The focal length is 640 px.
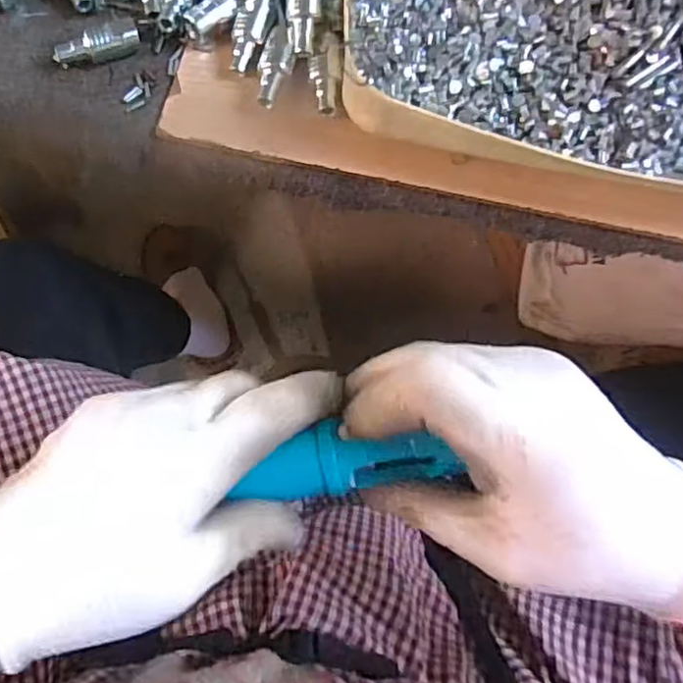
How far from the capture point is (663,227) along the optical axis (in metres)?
0.380

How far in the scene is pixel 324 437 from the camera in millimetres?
273

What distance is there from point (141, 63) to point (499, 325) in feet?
2.462

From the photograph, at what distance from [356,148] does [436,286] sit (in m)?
0.675

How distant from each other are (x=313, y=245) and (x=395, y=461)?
2.452 ft

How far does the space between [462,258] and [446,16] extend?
26.97 inches

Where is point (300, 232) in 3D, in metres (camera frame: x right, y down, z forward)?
(-0.065, -0.173, 0.981)

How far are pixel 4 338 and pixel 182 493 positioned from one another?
13.78 inches

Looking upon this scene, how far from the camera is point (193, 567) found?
24.2 centimetres

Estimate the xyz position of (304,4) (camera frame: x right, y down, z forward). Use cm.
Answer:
(-2.1, -19.7, 34.9)

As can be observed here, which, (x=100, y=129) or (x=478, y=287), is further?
(x=478, y=287)

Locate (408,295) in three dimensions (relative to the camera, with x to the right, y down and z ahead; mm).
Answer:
(98, -79, 1034)

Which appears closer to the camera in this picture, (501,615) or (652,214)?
(652,214)

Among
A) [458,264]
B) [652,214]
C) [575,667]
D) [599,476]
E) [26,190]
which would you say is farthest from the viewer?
[458,264]

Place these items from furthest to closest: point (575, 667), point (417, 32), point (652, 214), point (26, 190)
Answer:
1. point (26, 190)
2. point (575, 667)
3. point (652, 214)
4. point (417, 32)

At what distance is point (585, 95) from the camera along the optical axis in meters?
0.340

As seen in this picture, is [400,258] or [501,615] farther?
[400,258]

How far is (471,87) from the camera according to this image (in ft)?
1.090

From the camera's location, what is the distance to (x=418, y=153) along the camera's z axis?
0.375 metres

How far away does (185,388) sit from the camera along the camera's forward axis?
265 mm

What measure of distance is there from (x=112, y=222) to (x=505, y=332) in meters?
0.623

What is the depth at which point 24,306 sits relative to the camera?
0.504m

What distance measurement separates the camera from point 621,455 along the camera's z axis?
0.874 feet
